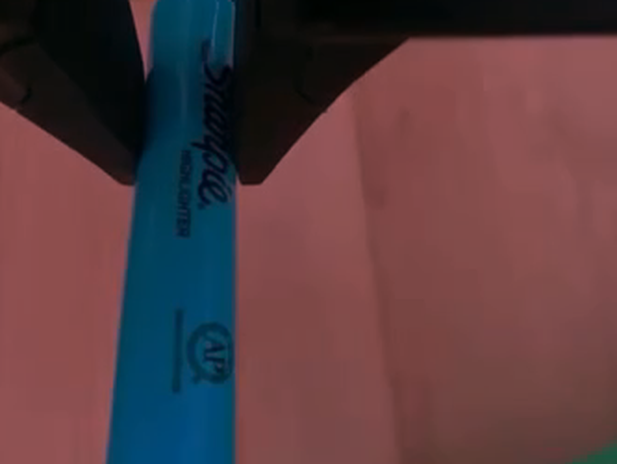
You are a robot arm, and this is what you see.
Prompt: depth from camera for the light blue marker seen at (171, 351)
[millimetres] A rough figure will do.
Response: around 79 millimetres

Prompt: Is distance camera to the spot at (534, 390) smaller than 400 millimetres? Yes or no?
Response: yes

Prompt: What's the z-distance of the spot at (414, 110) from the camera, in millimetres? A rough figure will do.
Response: around 213 millimetres

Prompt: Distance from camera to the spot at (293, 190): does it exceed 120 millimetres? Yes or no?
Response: yes

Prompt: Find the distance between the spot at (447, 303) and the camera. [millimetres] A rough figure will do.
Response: around 193 millimetres

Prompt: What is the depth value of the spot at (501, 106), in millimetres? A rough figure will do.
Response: around 212 millimetres

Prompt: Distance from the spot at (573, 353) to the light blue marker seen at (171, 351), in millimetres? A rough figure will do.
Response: around 147 millimetres

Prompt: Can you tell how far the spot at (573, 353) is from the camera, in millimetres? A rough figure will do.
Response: around 187 millimetres

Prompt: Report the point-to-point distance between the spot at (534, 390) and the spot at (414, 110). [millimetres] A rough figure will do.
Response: around 98 millimetres

